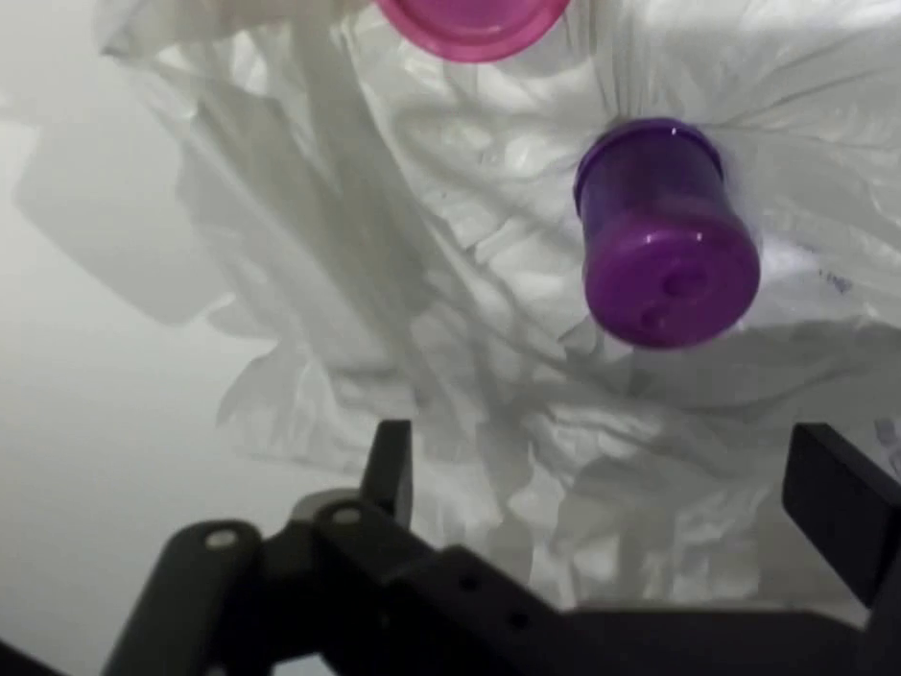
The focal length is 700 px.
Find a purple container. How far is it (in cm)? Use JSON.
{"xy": [668, 239], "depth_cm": 17.8}
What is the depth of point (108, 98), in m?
0.26
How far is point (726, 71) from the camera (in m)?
0.21
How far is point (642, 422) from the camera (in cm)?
26.6
